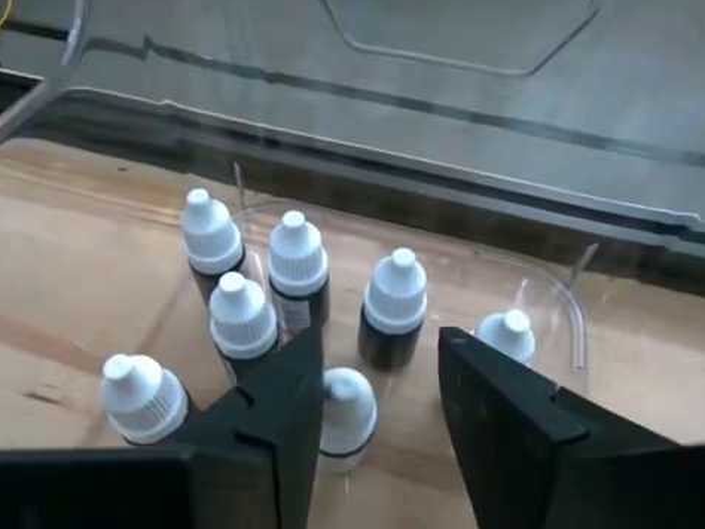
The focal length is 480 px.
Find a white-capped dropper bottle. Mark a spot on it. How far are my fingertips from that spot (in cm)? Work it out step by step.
Where the fingertips would meet: at (386, 344), depth: about 10.9 cm
White-capped dropper bottle: at (145, 396), depth: about 10.6 cm
Forward = object depth - fingertip depth = 10.6 - 10.9 = -0.3 cm
Right of the fingertips: about -5.4 cm
Down from the fingertips: about 1.1 cm
Distance = sqrt(forward^2 + right^2 + down^2) = sqrt((-0.3)^2 + (-5.4)^2 + 1.1^2) = 5.5 cm
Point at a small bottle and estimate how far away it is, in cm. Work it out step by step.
Location: (244, 326)
Opposite edges: (212, 337), (273, 309)
Span in pixels = sqrt((273 - 212)^2 + (337 - 309)^2) = 67 px
True span: about 1.8 cm
Depth = focal length * true span / span in pixels = 480 * 1.8 / 67 = 12.9 cm
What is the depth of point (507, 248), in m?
0.19
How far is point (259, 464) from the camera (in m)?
0.05
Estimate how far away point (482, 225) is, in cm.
18.9
